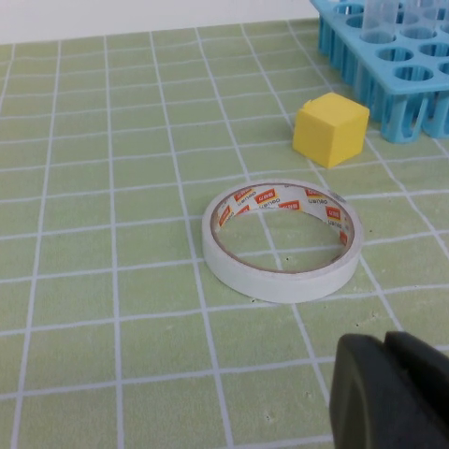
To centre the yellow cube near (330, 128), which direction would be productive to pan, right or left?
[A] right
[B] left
A
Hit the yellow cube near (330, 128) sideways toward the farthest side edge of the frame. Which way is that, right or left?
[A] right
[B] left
B
